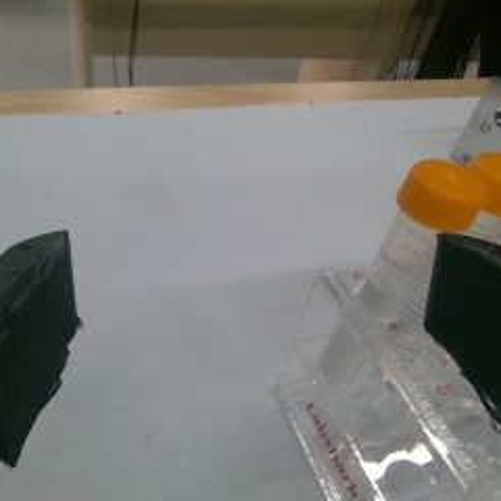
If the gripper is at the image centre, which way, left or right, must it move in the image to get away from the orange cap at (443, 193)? Left.
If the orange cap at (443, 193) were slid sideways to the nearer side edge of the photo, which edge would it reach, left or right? Right.
